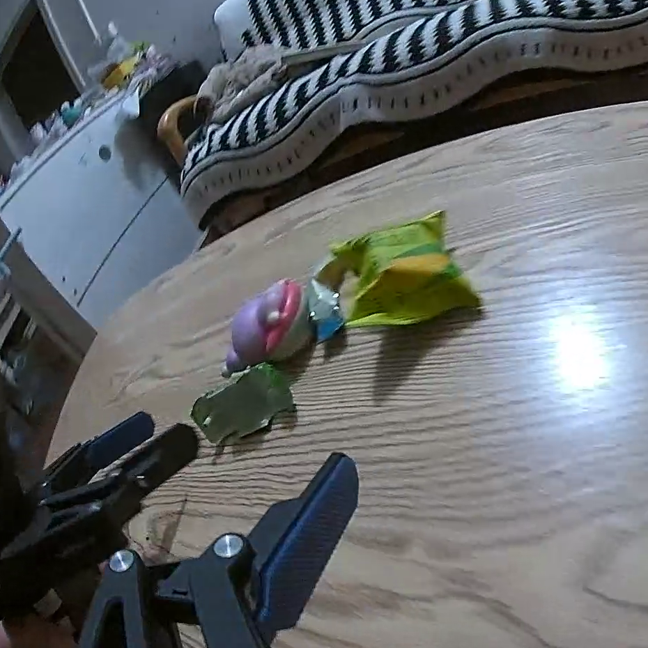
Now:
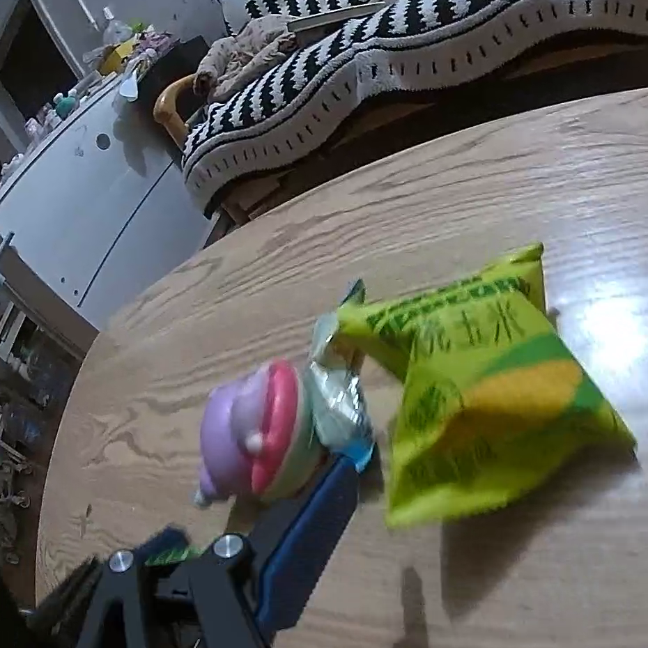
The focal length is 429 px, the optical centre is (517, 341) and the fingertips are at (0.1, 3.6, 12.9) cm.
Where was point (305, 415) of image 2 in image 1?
[304, 307]
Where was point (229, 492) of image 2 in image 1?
[247, 363]
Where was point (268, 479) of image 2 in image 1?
[278, 341]
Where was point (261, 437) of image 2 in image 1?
[277, 313]
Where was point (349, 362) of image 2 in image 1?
[333, 283]
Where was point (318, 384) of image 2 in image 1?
[314, 289]
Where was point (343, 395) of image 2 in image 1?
[329, 295]
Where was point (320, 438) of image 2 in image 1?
[312, 318]
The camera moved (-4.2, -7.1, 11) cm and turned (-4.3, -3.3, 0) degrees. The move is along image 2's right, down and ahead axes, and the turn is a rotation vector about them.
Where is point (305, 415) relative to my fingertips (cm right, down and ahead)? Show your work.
Same point in image 1: (304, 307)
Lens distortion: too large to triangulate
Estimated depth ≈ 15.0 cm
Right of the camera ≈ -8.2 cm
Down from the camera ≈ 2.9 cm
Offset = (right, down, depth) − fingertips = (-8.2, 2.9, 15.0) − (0.1, 3.6, 12.9) = (-8.3, -0.7, 2.1) cm
Would the fingertips close on that exact spot? no
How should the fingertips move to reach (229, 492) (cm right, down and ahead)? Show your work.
Same point in image 1: (247, 363)
Lens distortion: too large to triangulate
Estimated depth ≈ 14.6 cm
Right of the camera ≈ -12.5 cm
Down from the camera ≈ 6.6 cm
Offset = (right, down, depth) − fingertips = (-12.5, 6.6, 14.6) − (0.1, 3.6, 12.9) = (-12.6, 3.0, 1.7) cm
Would the fingertips close on that exact spot? no
